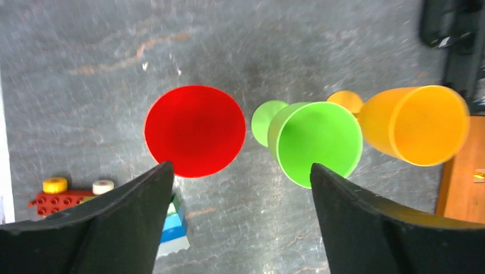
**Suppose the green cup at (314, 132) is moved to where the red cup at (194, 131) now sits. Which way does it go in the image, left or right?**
left

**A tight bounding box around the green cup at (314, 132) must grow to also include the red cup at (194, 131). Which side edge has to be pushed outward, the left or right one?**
left

